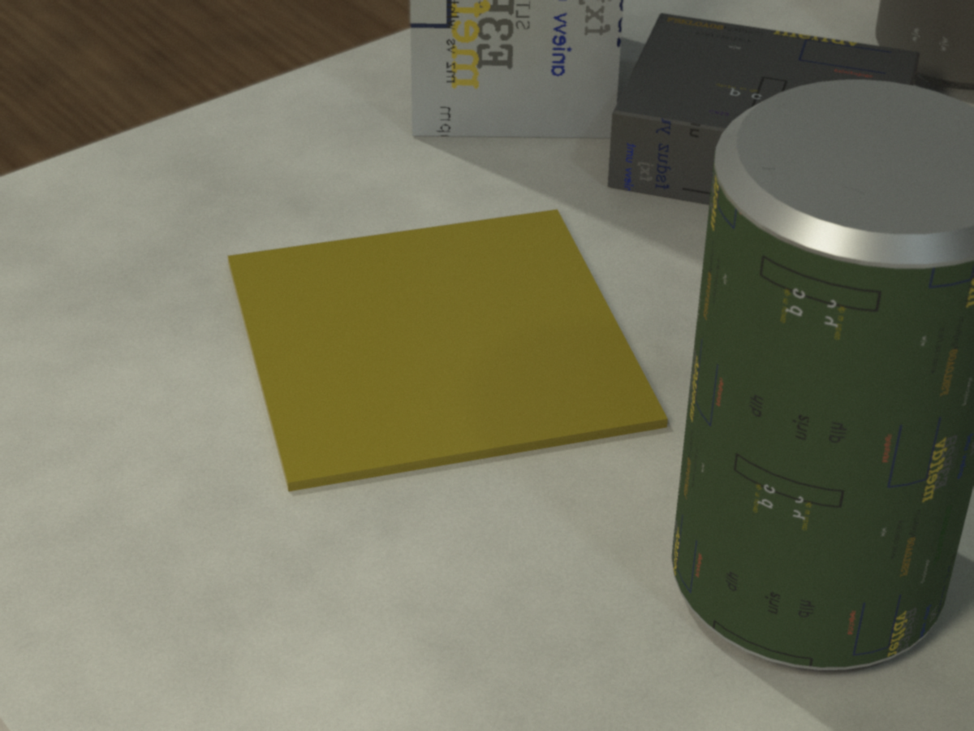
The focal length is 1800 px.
Q1. From this vantage point, how far off is the tile at <436, 348>? Report lengths in mm. Reply in plain English.
A1. About 502 millimetres from the camera.

Q2. What's the depth to the surface at <858, 712>? Report lengths in mm. Reply in plain English.
A2. Roughly 407 millimetres from the viewpoint.

Q3. Depth-wise, the surface at <850, 285> or the surface at <702, 185>: which comes first? Reply in plain English.
A3. The surface at <850, 285>, it seems.

